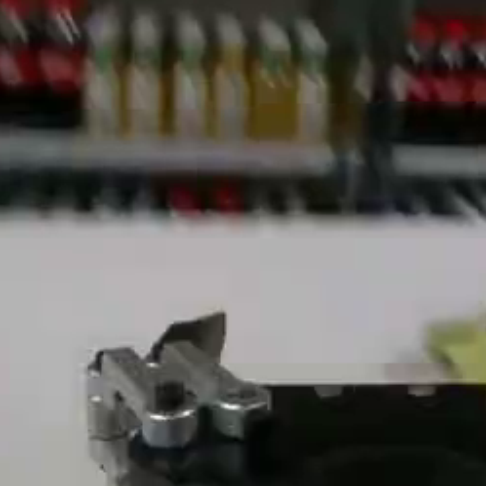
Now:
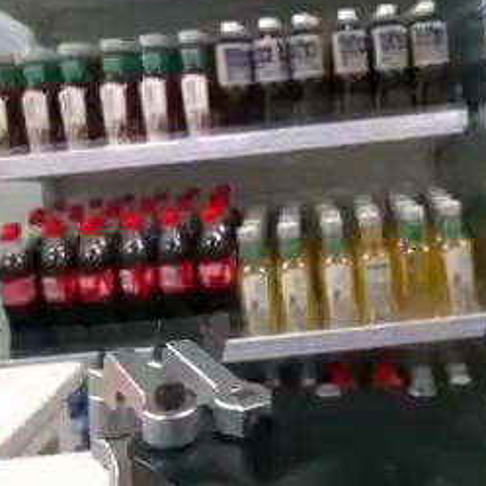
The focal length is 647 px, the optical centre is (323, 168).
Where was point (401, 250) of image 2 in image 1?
[260, 80]
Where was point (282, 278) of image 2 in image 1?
[132, 88]
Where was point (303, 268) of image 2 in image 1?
[156, 82]
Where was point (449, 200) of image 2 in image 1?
[318, 36]
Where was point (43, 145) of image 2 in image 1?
out of view
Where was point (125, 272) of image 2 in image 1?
out of view
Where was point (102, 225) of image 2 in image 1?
out of view
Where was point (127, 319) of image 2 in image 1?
out of view
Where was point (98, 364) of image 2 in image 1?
out of view
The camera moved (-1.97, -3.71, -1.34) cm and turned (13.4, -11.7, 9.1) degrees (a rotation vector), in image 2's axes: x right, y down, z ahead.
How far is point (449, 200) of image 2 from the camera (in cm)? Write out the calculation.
Same point in image 1: (318, 36)
Lens distortion: small
Corrected for the turn = (318, 36) rotated by (-13.4, 11.7, -9.1) degrees = (442, 180)
Parallax in y = 180 − 200 = -20 px
Pixels from centre = 180 − 168 = 12 px
Depth = (focal length × move down − pixels from centre × move ahead) / parallax = (647 × (-3.71) − 12 × (-1.34)) / (-20) = (-2400.37 − (-16.08)) / (-20) = -2384.29 / (-20) = 119.2 cm
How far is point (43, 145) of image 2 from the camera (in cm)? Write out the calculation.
Same point in image 1: out of view, so can't triangulate
Estimated depth ≈ 117.1 cm
